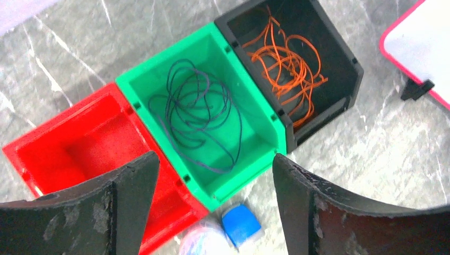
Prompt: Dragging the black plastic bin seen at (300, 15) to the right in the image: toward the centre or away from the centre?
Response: away from the centre

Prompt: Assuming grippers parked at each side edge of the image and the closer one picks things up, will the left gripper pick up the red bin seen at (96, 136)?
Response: yes

